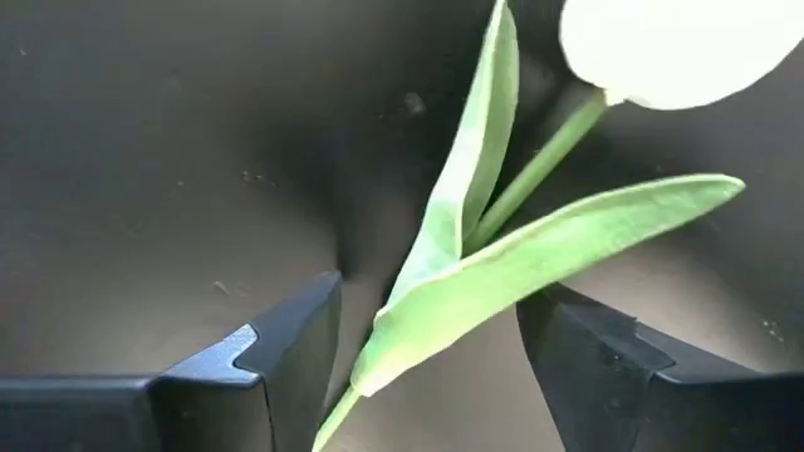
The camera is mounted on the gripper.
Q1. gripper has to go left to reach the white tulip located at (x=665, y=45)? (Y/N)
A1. N

